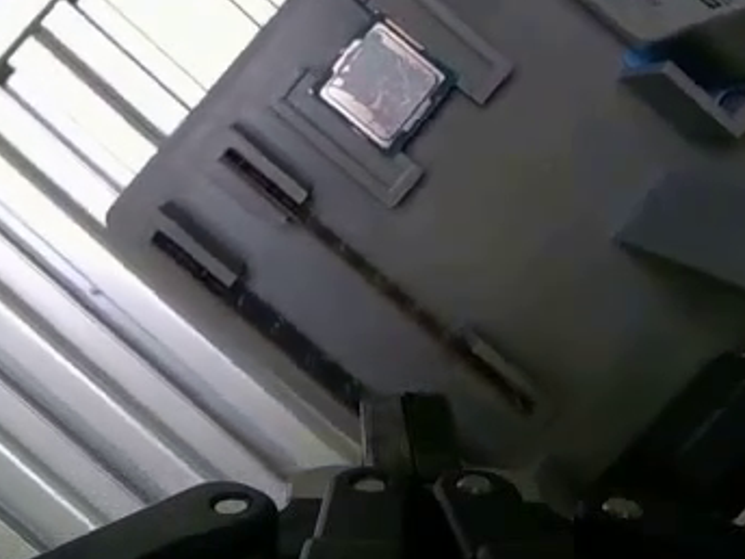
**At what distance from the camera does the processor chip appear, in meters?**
0.290 meters

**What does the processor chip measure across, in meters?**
0.035 meters

